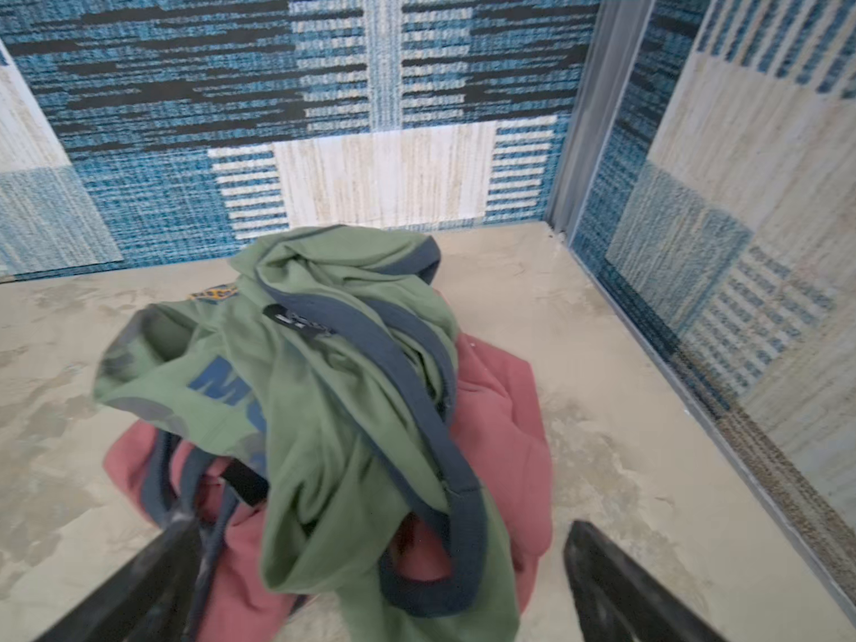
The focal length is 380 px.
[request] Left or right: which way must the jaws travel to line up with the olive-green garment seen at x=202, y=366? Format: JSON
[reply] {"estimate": "left"}
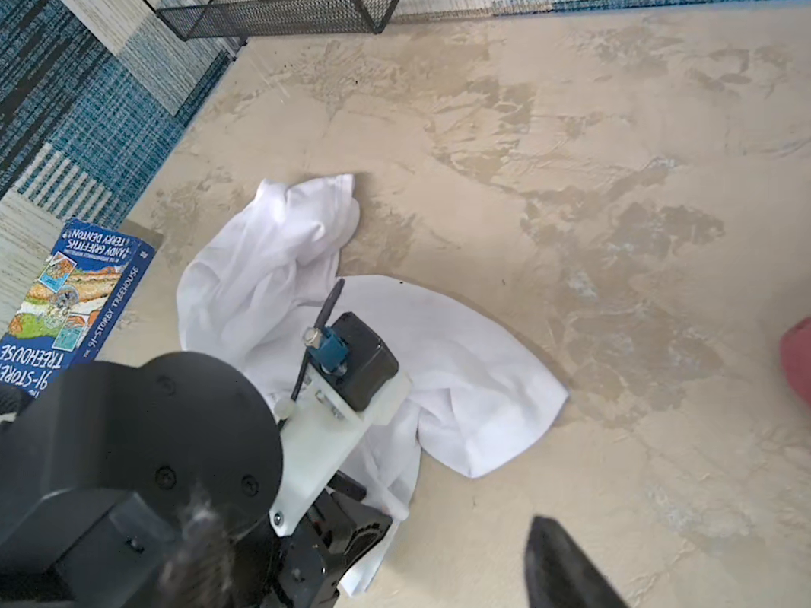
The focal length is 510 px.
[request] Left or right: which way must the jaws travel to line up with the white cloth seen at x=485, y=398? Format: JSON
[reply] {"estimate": "right"}
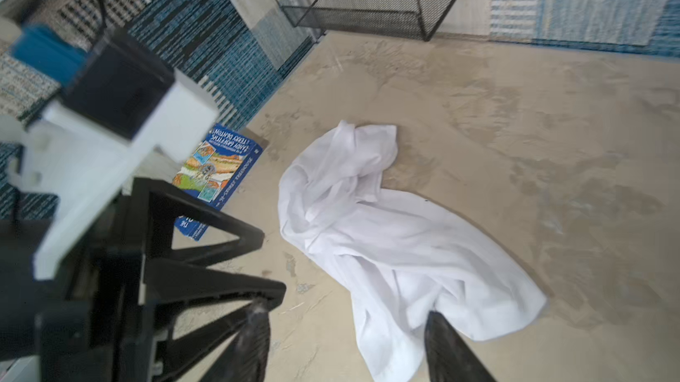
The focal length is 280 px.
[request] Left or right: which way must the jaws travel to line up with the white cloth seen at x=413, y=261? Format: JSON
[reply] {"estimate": "right"}
